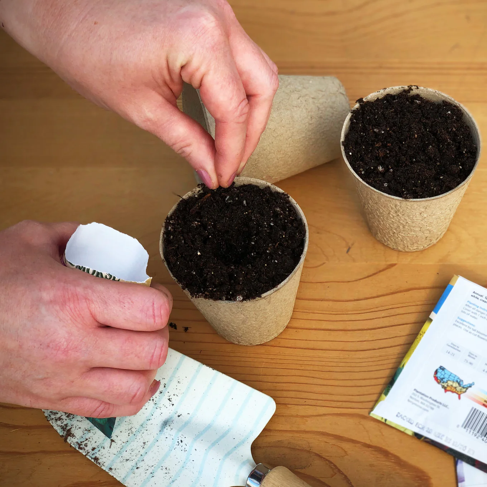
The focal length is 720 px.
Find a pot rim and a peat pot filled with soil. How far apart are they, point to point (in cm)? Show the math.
Pot rim: pixel (239, 183), depth ~ 38.0 cm
Peat pot filled with soil: pixel (239, 256), depth ~ 37.1 cm
Offset across the image ~ 3.8 cm
Depth offset = 38.0 - 37.1 = 0.9 cm
Straight-line distance = sqrt(offset across the image**2 + depth offset**2) = sqrt(3.8**2 + 0.9**2) = 3.9 cm
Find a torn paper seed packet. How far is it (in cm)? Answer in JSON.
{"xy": [106, 265], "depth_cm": 32.0}
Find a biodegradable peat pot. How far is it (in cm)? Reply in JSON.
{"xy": [289, 126], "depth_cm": 41.5}
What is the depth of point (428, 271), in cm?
41.3
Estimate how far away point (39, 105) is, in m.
0.497
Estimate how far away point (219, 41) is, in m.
0.313
